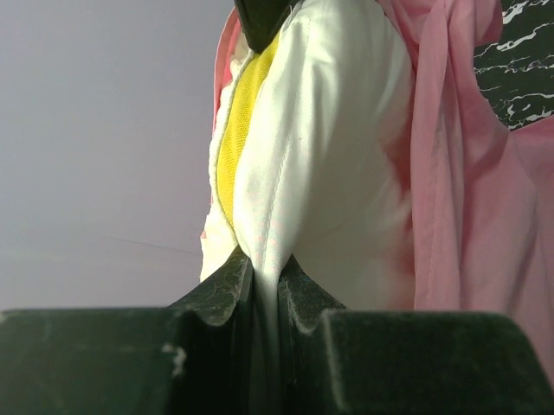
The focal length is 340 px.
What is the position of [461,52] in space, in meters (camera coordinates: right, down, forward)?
(0.133, -0.109, 0.232)

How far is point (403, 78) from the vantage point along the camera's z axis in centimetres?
20.3

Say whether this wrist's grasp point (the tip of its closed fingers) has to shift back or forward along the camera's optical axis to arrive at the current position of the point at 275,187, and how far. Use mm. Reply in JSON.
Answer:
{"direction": "back", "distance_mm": 31}

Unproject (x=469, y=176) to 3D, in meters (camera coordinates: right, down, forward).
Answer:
(0.145, -0.024, 0.246)

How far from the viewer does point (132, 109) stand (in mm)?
558

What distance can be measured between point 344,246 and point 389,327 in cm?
14.4

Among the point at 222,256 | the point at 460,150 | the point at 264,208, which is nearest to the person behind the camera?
the point at 264,208

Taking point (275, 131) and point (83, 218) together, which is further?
point (83, 218)

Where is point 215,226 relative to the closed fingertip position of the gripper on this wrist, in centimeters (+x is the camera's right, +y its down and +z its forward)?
(-2.3, -1.2, 0.3)

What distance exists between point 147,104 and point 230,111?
46.2cm

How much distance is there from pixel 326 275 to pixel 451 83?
164 millimetres

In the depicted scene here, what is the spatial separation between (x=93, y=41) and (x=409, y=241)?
1.867 feet

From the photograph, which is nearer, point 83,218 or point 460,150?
point 460,150

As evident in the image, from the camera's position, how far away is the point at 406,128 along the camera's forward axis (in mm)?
213

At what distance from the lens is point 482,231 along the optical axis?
23.7 centimetres

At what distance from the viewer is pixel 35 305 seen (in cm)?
50.1

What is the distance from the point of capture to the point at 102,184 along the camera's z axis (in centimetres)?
54.1

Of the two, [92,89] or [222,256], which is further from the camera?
[92,89]

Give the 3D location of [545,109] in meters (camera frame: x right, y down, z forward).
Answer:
(0.373, -0.136, 0.455)

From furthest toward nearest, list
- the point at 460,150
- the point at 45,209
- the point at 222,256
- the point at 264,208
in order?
the point at 45,209
the point at 460,150
the point at 222,256
the point at 264,208

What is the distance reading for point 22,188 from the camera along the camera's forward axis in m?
0.496

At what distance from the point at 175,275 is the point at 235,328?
55.2 centimetres

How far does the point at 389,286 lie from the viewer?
0.626 feet

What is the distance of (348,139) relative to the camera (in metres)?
0.162

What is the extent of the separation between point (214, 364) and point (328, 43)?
0.474 ft

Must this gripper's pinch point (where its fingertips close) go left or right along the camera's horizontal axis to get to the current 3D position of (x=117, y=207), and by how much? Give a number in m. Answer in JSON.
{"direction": "left", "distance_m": 0.248}

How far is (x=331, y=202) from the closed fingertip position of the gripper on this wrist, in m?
0.038
